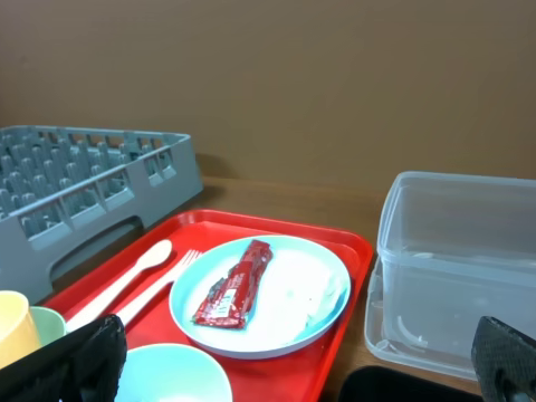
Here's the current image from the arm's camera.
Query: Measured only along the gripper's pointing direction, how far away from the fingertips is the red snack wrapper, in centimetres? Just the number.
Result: 20.7
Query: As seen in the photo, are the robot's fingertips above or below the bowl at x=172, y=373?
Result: above
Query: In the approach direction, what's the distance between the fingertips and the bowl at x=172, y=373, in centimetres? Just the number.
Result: 11.9
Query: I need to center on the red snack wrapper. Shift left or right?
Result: left
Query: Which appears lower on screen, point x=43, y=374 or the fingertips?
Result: point x=43, y=374
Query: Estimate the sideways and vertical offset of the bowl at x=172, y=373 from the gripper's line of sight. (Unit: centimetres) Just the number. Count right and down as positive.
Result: [-9.6, 16.0]
